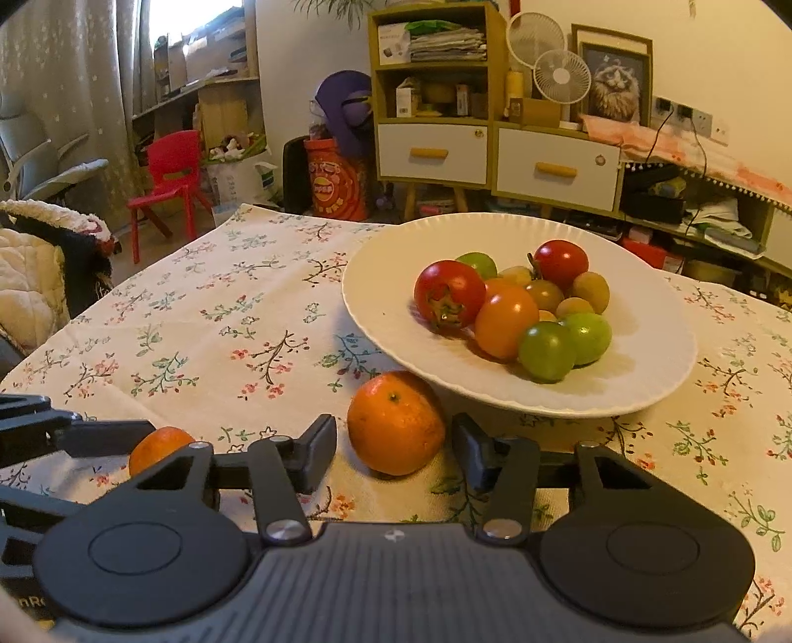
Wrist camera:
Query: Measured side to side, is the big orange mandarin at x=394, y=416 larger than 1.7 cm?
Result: yes
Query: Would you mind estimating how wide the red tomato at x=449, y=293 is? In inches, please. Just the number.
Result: 1.5
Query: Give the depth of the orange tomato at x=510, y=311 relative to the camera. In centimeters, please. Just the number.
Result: 17.4
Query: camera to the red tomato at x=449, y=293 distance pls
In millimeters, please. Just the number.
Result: 183
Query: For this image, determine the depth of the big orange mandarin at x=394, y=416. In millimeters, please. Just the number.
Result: 137
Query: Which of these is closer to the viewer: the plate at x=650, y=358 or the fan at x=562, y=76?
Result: plate
